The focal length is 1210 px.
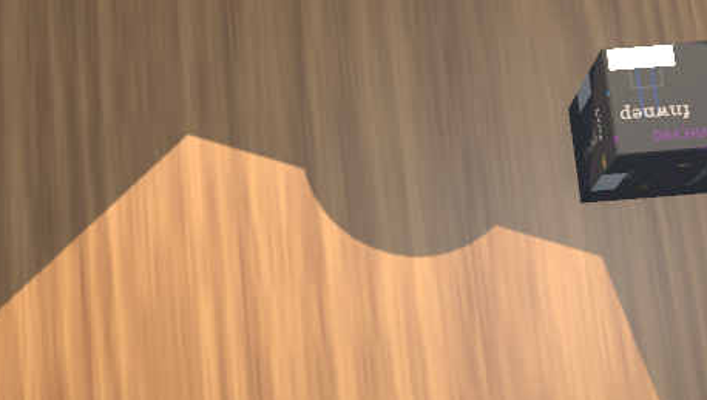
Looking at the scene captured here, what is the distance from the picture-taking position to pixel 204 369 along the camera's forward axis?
51.4 centimetres

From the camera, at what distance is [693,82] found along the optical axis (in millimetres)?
468

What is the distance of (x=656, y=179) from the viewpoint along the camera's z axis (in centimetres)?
50.2

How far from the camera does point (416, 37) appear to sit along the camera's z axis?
1.810 feet

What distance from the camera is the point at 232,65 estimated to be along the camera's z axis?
1.798 ft
